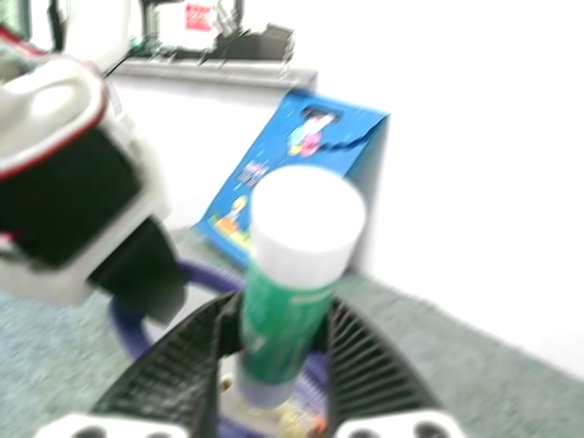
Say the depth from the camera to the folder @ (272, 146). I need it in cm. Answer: 65.2
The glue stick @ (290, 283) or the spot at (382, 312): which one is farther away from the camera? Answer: spot at (382, 312)
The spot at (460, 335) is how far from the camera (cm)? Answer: 44.4
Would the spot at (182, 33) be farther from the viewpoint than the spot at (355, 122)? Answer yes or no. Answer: Yes
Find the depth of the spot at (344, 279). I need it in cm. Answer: 54.5
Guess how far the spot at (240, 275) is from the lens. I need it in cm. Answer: 52.0
